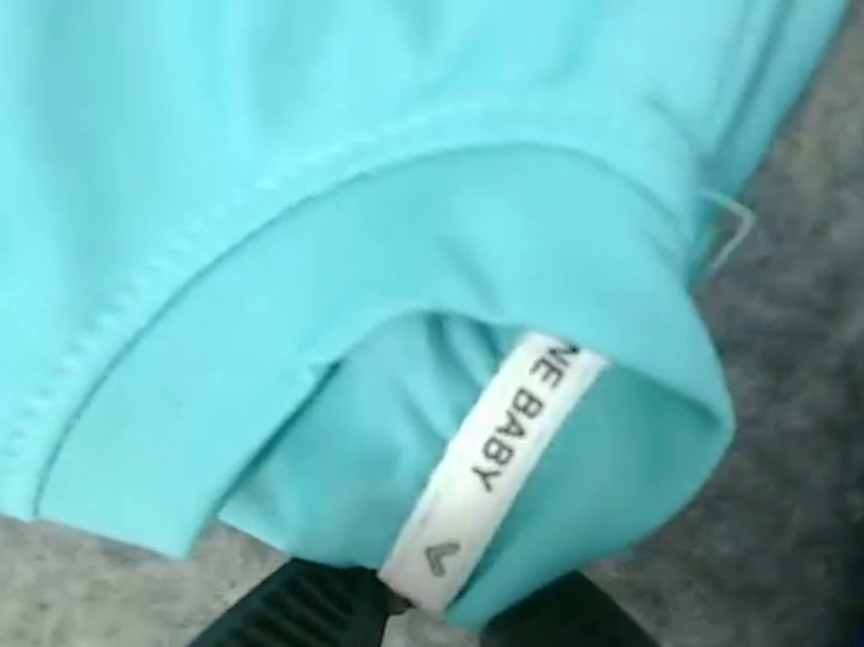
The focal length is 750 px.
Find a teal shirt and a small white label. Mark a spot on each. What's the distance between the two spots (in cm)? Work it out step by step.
Teal shirt: at (257, 233), depth ≈ 10.2 cm
Small white label: at (500, 441), depth ≈ 10.3 cm
Difference in the image plane ≈ 4.3 cm
Depth difference = 10.3 - 10.2 = 0.1 cm
Distance = √(difference in the image plane² + depth difference²) = √(4.3² + 0.1²) = 4.3 cm
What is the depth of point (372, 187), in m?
0.10
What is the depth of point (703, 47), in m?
0.10
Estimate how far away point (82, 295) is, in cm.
10.2
